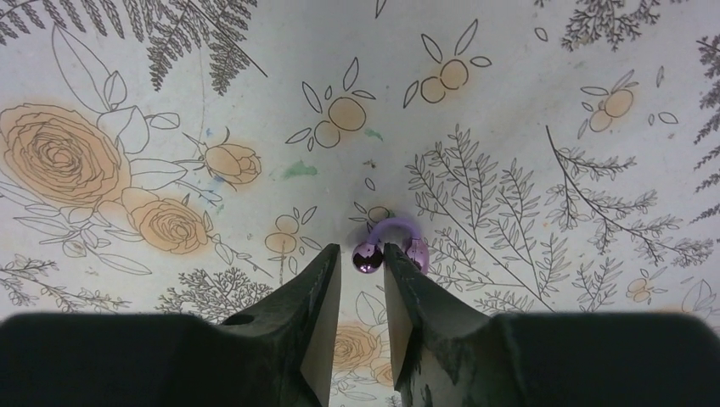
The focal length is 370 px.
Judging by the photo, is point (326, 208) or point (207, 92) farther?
point (326, 208)

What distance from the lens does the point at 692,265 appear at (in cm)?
17.7

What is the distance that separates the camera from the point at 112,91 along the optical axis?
11.3 cm

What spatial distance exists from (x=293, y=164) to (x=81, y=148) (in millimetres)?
71

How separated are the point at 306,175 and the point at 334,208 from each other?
0.018 m

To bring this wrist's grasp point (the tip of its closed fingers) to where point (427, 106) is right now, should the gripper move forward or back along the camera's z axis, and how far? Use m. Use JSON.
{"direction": "back", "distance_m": 0.026}

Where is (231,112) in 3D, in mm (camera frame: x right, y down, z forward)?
(-43, -31, 120)

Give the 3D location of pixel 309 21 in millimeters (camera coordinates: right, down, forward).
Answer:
(-16, -54, 106)

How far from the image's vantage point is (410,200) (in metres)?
0.144

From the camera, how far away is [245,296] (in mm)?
167

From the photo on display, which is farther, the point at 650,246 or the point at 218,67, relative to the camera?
the point at 650,246

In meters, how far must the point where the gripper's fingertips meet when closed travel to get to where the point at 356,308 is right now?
0.041

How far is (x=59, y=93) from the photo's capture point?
0.369 feet

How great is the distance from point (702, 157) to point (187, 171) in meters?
0.196

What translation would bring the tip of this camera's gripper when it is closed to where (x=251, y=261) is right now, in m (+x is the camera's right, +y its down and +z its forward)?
(-0.047, 0.005, 0.007)

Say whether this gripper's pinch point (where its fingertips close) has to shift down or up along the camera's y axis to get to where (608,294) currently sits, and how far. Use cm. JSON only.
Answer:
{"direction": "down", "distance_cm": 2.6}

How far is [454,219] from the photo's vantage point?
151 mm

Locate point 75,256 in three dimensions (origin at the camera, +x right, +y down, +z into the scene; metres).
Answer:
(-0.117, 0.020, 0.148)

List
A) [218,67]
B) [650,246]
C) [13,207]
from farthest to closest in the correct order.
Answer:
[650,246] > [13,207] > [218,67]

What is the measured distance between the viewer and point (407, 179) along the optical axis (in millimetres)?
139

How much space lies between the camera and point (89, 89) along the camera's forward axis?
112 mm

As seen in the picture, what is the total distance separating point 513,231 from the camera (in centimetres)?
15.6

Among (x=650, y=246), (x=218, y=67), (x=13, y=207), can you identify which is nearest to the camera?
(x=218, y=67)

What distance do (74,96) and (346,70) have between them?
8.5 cm

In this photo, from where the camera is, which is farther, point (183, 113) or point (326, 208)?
point (326, 208)

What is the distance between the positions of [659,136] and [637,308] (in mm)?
105
